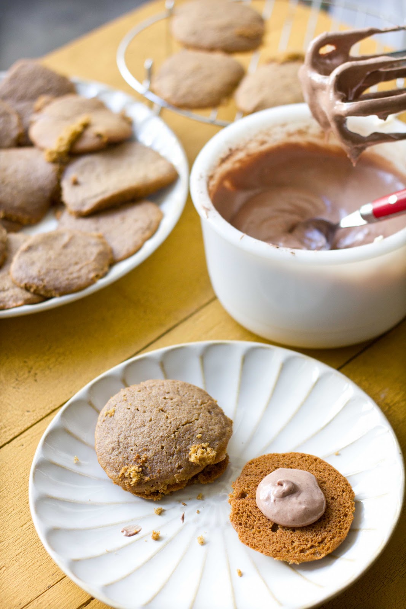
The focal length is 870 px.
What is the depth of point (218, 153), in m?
0.519
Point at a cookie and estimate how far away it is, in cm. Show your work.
Position in the image: (162, 437)
Opposite edges: (95, 444), (231, 431)
Apparent span = √((231 − 95)² + (444 − 431)²) = 137 px
Actual span ≈ 7.0 cm
Distance = focal length × actual span ÷ apparent span = 870 × 7.0 ÷ 137 = 44.5 cm
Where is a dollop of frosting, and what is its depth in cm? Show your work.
Position in the image: (290, 498)
Opposite edges: (257, 488), (325, 507)
Apparent span = √((325 − 257)² + (507 − 488)²) = 71 px
Actual span ≈ 3.4 cm
Distance = focal length × actual span ÷ apparent span = 870 × 3.4 ÷ 71 = 41.7 cm
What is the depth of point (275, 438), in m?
0.466
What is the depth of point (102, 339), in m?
0.545
